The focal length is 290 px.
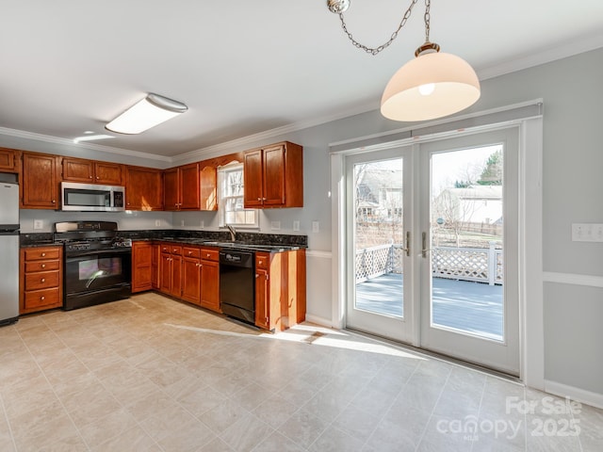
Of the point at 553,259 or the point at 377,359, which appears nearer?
the point at 553,259

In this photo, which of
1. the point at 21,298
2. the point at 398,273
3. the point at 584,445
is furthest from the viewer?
the point at 21,298

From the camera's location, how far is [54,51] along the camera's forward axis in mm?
2055

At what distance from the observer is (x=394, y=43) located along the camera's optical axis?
1.99 meters

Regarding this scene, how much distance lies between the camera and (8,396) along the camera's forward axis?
2.08 meters

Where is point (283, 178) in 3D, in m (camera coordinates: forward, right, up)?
(3.43, -0.22, 0.56)

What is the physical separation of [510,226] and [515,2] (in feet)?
5.03

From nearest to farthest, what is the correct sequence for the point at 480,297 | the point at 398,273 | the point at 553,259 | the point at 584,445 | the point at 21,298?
the point at 584,445 → the point at 553,259 → the point at 480,297 → the point at 398,273 → the point at 21,298

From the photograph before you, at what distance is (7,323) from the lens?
3445 millimetres

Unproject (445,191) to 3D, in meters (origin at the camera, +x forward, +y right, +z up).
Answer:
(2.68, 1.33, 0.32)

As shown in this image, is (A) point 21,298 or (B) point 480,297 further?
(A) point 21,298

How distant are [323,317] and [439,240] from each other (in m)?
1.59

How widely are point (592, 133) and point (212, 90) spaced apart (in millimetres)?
2970

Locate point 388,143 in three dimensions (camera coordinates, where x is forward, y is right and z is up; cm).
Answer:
(289, 87, 82)

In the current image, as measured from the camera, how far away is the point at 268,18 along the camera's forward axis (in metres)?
1.74

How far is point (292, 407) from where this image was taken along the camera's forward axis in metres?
1.98

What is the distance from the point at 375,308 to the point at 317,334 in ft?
2.30

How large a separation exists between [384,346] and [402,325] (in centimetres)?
28

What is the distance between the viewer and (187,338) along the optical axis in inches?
122

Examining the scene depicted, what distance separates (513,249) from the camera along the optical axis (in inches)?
92.5

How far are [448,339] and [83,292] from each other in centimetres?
465

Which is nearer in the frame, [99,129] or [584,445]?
[584,445]

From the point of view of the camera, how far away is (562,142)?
6.74ft
